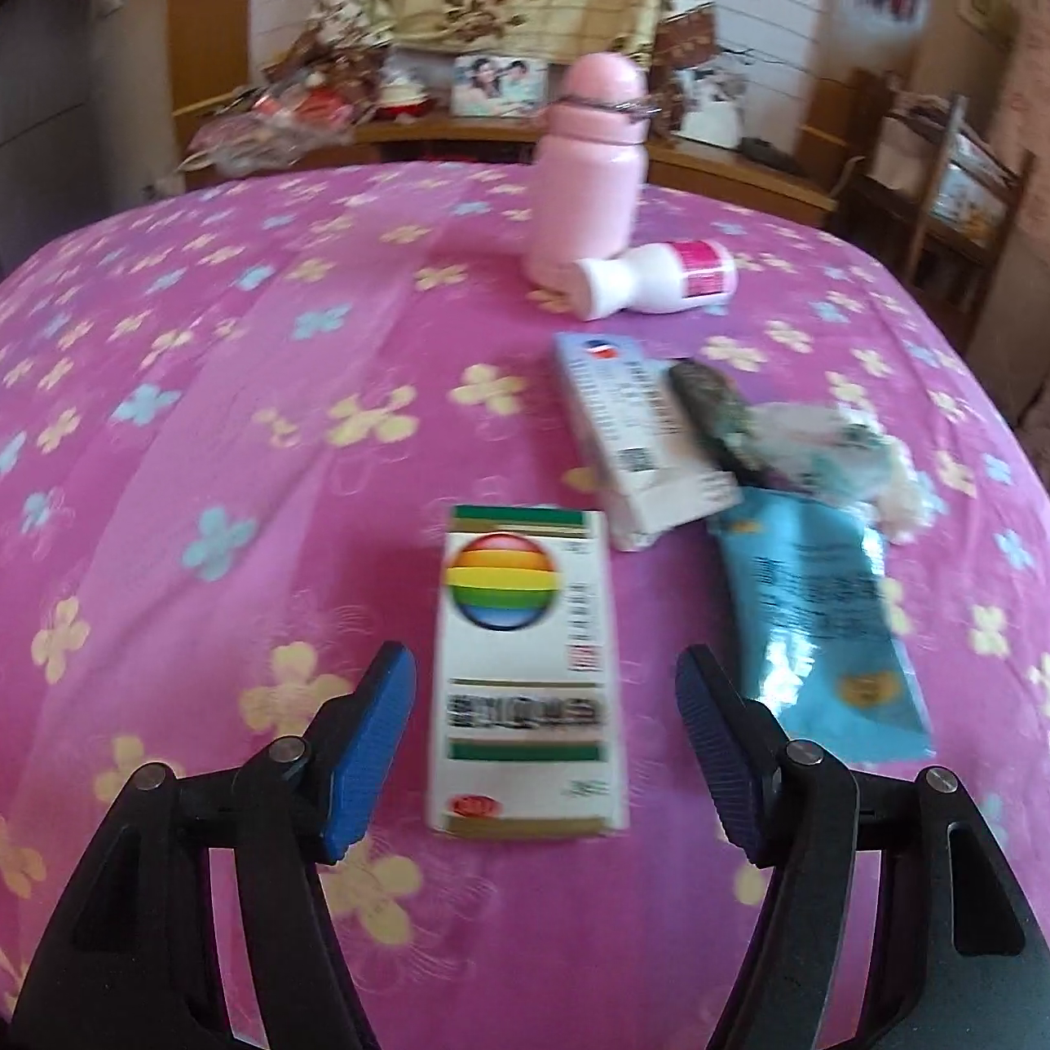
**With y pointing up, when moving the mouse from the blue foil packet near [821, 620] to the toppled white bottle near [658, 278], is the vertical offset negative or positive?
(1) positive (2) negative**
(1)

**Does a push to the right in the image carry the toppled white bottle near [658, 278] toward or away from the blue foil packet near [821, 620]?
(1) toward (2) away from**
(1)

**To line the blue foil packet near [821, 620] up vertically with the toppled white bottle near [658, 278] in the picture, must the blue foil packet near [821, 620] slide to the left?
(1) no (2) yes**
(2)

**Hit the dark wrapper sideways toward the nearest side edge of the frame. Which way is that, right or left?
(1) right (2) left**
(1)

